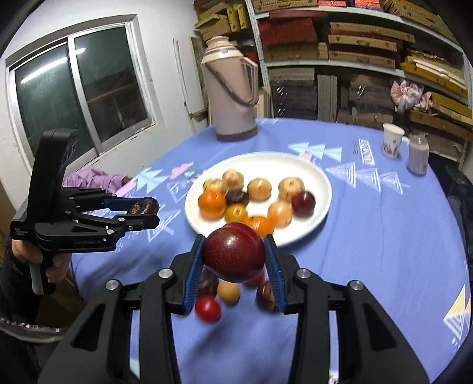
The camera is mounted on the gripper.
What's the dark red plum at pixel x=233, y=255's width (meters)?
0.036 m
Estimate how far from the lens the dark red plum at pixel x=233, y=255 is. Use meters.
0.097 m
